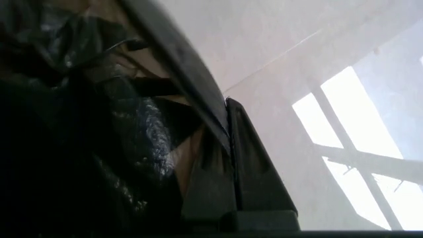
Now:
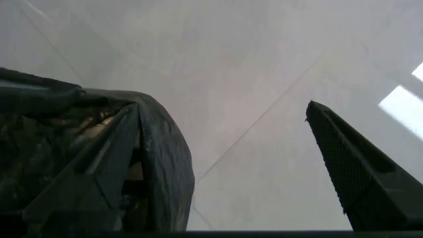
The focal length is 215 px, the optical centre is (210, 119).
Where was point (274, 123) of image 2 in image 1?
[234, 90]
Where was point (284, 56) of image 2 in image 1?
[259, 23]
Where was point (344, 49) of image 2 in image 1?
[311, 36]
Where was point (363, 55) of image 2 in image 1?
[324, 47]
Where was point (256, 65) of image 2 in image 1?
[229, 22]
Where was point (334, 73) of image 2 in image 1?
[297, 55]
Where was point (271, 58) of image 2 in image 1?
[247, 20]
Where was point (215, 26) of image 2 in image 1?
out of view
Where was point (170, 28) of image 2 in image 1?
out of view
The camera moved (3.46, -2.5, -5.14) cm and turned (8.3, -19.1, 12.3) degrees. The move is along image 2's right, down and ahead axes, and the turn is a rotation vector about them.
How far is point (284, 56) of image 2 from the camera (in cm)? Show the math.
Same point in image 1: (259, 23)
Lens distortion: small
Corrected for the turn = (259, 23) rotated by (-8.3, 19.1, -12.3) degrees = (316, 33)
Parallax in x = 316 − 284 = 32 px
Pixels from centre = 316 − 210 = 106 px
Depth = (focal length × move right − pixels from centre × move ahead) ÷ parallax = (215 × 3.46 − 106 × (-5.14)) ÷ 32 = (743.9 − (-544.84)) ÷ 32 = 1288.74 ÷ 32 = 40.3 cm
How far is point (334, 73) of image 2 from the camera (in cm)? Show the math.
Same point in image 1: (297, 55)
Lens distortion: small
Corrected for the turn = (297, 55) rotated by (-8.3, 19.1, -12.3) degrees = (374, 50)
Parallax in x = 374 − 334 = 40 px
Pixels from centre = 374 − 210 = 164 px
Depth = (focal length × move right − pixels from centre × move ahead) ÷ parallax = (215 × 3.46 − 164 × (-5.14)) ÷ 40 = (743.9 − (-842.96)) ÷ 40 = 1586.86 ÷ 40 = 39.7 cm
